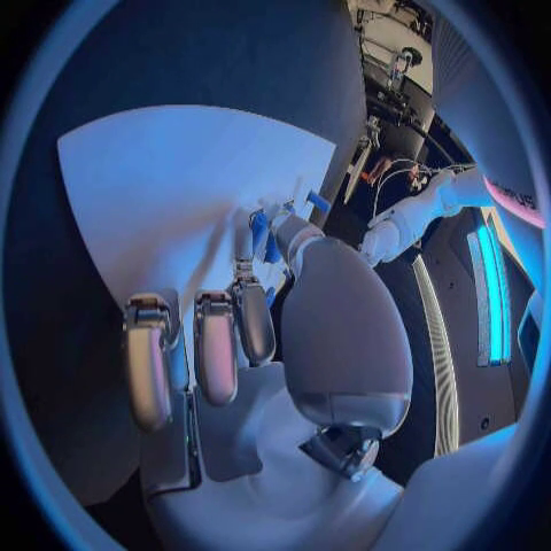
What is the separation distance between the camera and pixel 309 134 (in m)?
0.166

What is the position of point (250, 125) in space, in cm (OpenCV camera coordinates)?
(-1.6, -8.7, 9.3)

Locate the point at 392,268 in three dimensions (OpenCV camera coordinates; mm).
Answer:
(1714, -72, 1827)

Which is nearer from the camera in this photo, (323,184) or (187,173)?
(187,173)

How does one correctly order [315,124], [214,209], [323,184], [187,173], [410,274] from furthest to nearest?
[410,274], [323,184], [315,124], [214,209], [187,173]

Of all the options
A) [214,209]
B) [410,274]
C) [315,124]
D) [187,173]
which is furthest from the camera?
[410,274]

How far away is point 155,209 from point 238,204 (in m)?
0.073

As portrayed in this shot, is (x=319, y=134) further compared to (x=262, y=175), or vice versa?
(x=319, y=134)

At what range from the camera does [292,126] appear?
131mm

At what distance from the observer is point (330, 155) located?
280mm

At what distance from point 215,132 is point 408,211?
0.517 m

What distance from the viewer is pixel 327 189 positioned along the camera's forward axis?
413 millimetres

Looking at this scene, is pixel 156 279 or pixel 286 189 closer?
pixel 156 279

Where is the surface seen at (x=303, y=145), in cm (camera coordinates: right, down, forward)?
(4.0, -13.1, 16.8)

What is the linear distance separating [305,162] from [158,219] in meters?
0.198

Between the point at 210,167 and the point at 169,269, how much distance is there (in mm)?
63

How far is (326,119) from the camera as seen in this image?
0.186m

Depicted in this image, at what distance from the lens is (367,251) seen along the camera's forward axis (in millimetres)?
383

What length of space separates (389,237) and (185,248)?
1.540 ft

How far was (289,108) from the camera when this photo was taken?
11.3 centimetres

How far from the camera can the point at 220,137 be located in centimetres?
8.0

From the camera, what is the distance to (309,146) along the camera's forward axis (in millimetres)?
184

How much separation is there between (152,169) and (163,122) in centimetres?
1.9
